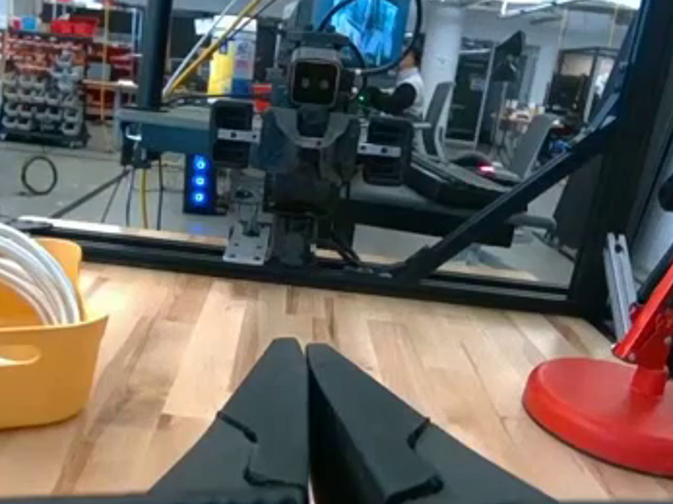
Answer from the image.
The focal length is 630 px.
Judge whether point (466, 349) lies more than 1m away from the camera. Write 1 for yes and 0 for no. 0
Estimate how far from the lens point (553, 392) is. 0.53m.
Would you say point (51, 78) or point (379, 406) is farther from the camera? Point (51, 78).
